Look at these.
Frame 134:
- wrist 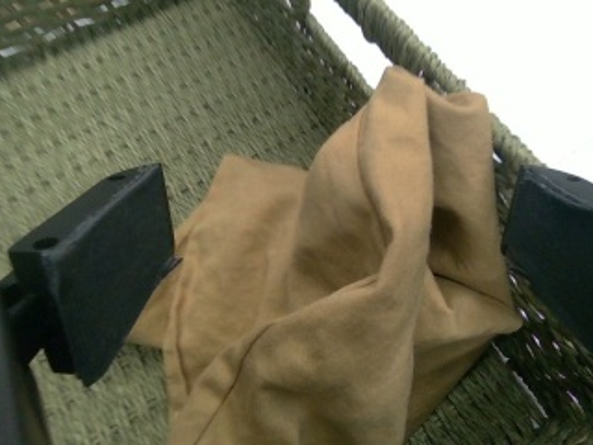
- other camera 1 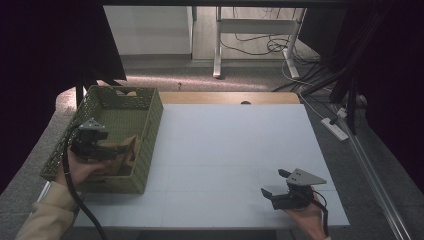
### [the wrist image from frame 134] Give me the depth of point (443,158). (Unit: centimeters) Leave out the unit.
12.7

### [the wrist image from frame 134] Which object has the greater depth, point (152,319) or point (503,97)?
point (503,97)

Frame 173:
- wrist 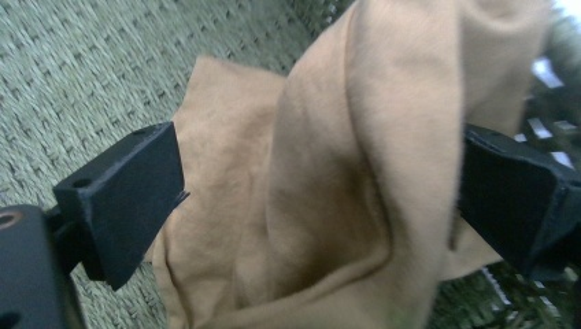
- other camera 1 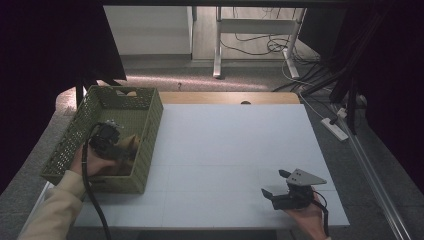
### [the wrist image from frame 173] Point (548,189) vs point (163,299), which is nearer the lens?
point (548,189)

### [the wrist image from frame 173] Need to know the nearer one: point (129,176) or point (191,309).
point (129,176)

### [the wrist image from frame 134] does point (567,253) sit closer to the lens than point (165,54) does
Yes

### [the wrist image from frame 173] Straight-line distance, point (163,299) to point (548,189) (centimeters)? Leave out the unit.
15.5

